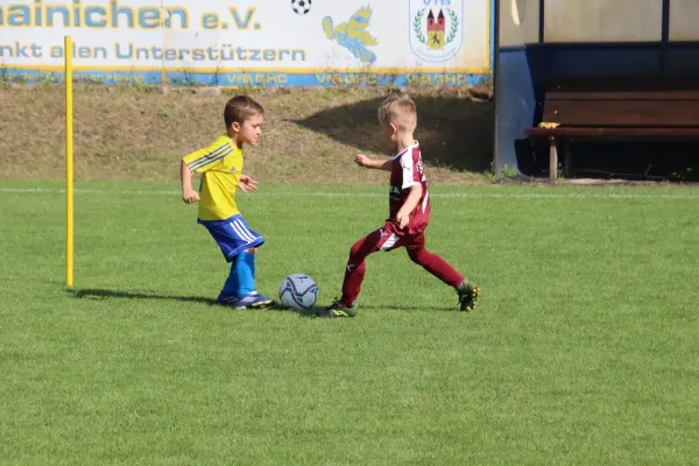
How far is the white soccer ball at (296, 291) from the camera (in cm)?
1804.4
